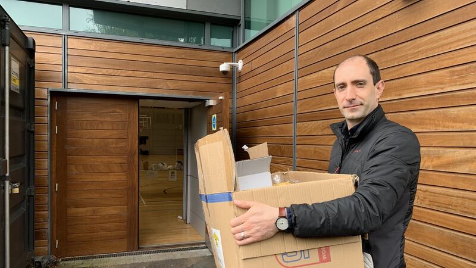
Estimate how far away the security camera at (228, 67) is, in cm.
415.2
